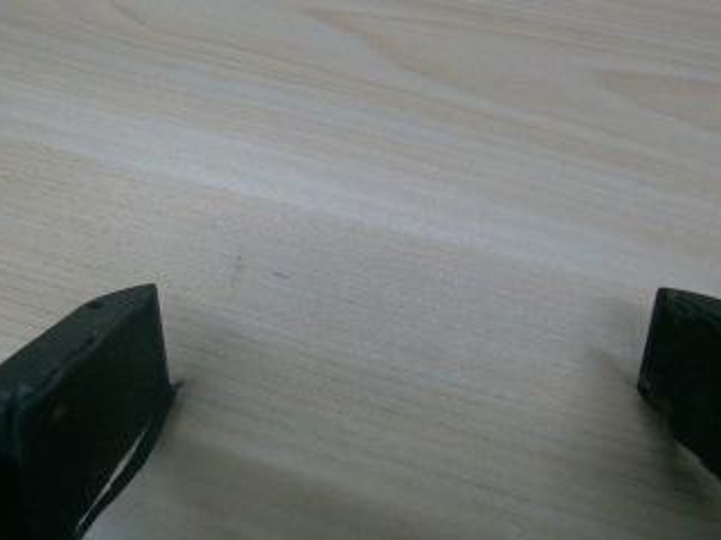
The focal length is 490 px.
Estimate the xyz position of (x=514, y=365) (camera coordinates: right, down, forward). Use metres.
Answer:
(0.035, 0.021, 0.110)

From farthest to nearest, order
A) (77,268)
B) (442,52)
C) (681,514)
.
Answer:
(442,52)
(77,268)
(681,514)

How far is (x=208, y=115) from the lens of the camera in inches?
5.52

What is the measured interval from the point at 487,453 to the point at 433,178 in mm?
70

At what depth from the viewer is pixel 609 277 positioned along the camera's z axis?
12.0cm

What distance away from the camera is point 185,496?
0.10 metres

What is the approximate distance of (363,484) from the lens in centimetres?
9.9

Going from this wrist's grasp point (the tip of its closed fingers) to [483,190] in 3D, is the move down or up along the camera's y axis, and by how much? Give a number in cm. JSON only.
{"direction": "up", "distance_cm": 2.8}

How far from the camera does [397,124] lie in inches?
5.52

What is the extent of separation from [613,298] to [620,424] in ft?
0.10

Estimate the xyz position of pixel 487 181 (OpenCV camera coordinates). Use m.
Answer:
(0.034, -0.024, 0.133)

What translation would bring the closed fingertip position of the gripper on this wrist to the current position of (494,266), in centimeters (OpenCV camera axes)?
(2.5, -0.7, 0.9)

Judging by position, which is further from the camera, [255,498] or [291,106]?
[291,106]

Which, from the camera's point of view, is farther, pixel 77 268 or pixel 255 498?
pixel 77 268

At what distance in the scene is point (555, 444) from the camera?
0.336 feet

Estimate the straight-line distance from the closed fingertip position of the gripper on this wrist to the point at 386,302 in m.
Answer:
0.005

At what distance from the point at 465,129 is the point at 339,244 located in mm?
52

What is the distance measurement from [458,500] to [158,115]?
0.418 ft

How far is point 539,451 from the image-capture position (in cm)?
10.2

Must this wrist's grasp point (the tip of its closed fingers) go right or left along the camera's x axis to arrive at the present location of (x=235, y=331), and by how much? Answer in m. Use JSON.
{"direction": "left", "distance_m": 0.037}

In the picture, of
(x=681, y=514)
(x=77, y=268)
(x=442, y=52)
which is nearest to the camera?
(x=681, y=514)

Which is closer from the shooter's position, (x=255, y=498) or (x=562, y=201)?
(x=255, y=498)

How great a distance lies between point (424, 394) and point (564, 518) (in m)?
0.04

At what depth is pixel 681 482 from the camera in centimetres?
9.9

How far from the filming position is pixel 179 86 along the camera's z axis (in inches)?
5.75

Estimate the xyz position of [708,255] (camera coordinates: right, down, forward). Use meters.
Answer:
(0.088, -0.004, 0.123)

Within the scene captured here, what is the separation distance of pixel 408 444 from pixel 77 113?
13.1cm
